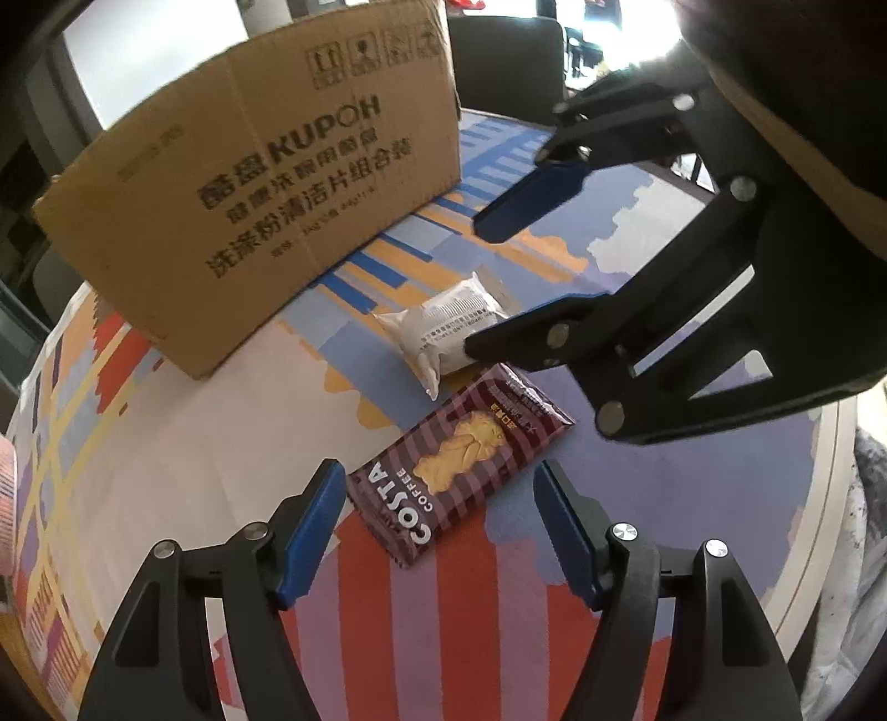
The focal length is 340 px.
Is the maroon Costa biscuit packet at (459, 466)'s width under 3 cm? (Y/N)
N

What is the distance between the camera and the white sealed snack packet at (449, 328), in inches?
around 5.5 in

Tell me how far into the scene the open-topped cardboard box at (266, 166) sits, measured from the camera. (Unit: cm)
around 12.3 cm

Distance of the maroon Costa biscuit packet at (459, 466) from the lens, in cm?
around 13.2 cm

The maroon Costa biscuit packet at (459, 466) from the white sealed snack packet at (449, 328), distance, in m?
around 0.057 m

